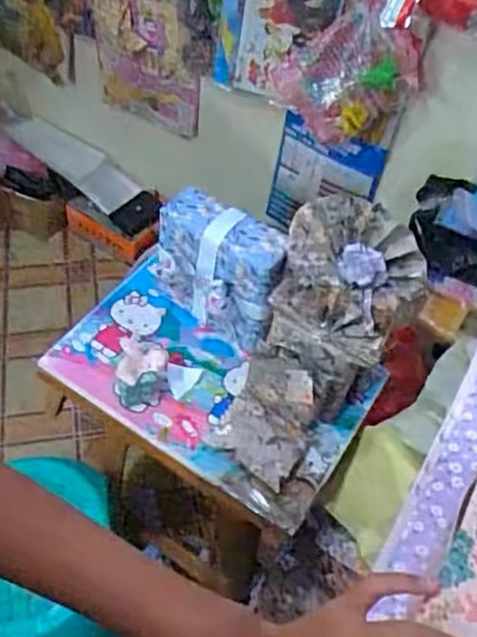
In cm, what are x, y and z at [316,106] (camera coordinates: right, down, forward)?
(15.3, -41.3, 127.2)

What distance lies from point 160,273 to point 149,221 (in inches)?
29.62

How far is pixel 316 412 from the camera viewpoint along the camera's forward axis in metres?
1.047

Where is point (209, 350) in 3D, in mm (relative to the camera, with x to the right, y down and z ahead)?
(-50, 54, 1144)

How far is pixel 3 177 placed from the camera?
176.5 cm

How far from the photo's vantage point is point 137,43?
1461 mm

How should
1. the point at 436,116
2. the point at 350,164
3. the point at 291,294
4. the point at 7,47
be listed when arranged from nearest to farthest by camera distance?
the point at 291,294
the point at 436,116
the point at 350,164
the point at 7,47

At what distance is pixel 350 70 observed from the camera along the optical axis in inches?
49.04

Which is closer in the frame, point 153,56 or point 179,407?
point 179,407

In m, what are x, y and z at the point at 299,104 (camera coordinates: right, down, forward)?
(0.123, -0.433, 1.321)

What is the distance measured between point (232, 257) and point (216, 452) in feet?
0.959

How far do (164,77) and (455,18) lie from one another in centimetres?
70.6

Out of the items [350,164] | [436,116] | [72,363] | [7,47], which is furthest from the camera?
[7,47]

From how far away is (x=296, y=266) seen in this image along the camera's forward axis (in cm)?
99.0

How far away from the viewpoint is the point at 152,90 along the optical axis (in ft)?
5.130

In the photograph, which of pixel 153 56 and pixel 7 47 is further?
pixel 7 47

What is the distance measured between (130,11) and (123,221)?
1.957ft

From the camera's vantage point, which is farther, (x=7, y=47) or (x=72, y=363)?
(x=7, y=47)

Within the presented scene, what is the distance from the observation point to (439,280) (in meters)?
1.221

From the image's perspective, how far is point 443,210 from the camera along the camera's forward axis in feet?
4.058

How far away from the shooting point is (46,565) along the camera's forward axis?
16.17 inches

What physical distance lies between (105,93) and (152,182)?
279mm

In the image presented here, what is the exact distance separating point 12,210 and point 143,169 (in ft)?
1.230
